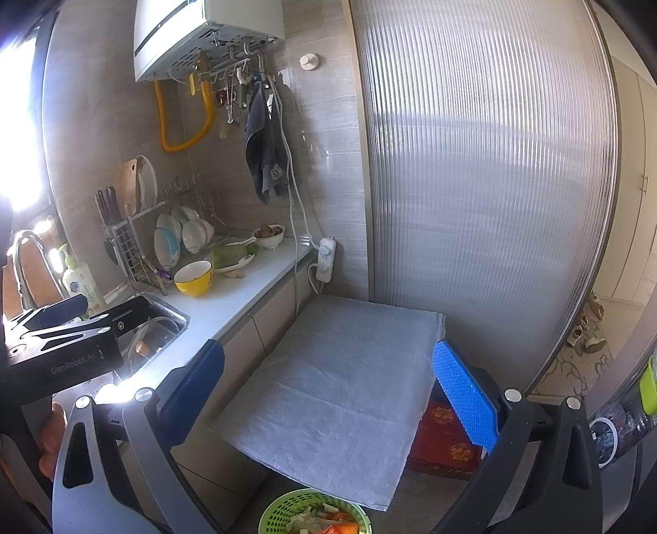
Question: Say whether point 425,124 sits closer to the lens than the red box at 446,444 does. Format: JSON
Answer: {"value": true}

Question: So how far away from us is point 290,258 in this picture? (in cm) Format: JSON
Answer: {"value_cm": 81.3}

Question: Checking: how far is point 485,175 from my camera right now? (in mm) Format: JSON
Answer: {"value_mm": 515}

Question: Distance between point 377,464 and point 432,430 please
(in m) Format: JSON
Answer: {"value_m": 0.640}

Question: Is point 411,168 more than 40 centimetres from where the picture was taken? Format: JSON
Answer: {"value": true}

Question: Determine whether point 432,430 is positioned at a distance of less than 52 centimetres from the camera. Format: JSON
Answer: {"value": false}

